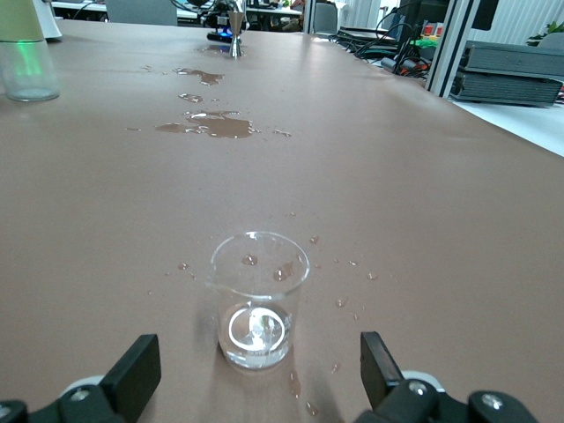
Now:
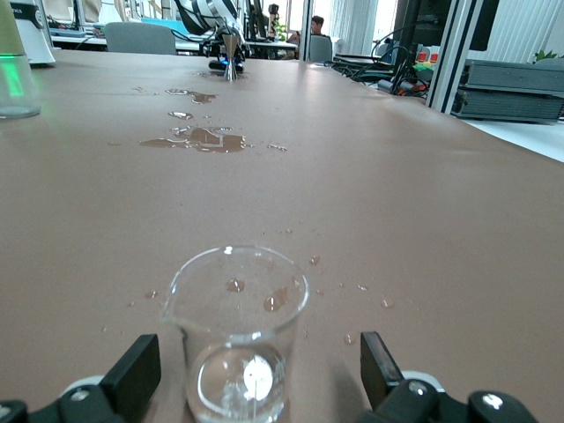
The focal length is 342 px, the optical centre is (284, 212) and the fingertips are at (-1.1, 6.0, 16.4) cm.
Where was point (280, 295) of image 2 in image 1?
[287, 268]
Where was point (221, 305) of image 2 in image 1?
[241, 275]
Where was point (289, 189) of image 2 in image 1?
[293, 175]
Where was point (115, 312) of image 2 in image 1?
[155, 280]
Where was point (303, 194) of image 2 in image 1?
[306, 180]
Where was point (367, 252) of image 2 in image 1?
[359, 233]
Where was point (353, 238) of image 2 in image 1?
[348, 221]
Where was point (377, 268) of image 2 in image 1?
[366, 247]
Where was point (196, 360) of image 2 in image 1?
[227, 313]
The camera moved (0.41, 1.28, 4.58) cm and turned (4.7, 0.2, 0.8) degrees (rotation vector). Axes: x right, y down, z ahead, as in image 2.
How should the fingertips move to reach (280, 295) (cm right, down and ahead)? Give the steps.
Same point in image 1: (287, 268)
Lens distortion: small
Corrected for the turn = (287, 268) rotated by (-4.7, -0.2, -0.8) degrees = (287, 297)
Parallax in x = 287 - 280 = 7 px, too small to triangulate
Depth ~ 20.9 cm
Right of the camera = (x - centre x) * depth / focal length = (280 - 284) * 20.9 / 342 = -0.2 cm
Down from the camera = (y - centre y) * depth / focal length = (295 - 212) * 20.9 / 342 = 5.1 cm
From the fingertips = (right, down, depth) - fingertips = (-0.2, 5.1, 20.9) - (-1.1, 6.0, 16.4) = (0.9, -0.9, 4.5) cm
Is that point where the fingertips would close? no
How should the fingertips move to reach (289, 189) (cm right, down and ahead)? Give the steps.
Same point in image 1: (293, 175)
Lens distortion: small
Corrected for the turn = (293, 175) rotated by (-4.7, -0.2, -0.8) degrees = (291, 203)
Parallax in y = 203 - 189 = 14 px
Pixels from centre = 203 - 212 = -9 px
Depth = (focal length * move down - pixels from centre * move ahead) / parallax = (342 * 1.28 - (-9) * 4.58) / 14 = (437.76 - (-41.22)) / 14 = 478.98 / 14 = 34.2 cm
Right of the camera = (x - centre x) * depth / focal length = (289 - 284) * 34.2 / 342 = 0.5 cm
Down from the camera = (y - centre y) * depth / focal length = (189 - 212) * 34.2 / 342 = -2.3 cm
From the fingertips = (right, down, depth) - fingertips = (0.5, -2.3, 34.2) - (-1.1, 6.0, 16.4) = (1.6, -8.3, 17.8) cm
Is that point where the fingertips would close? no
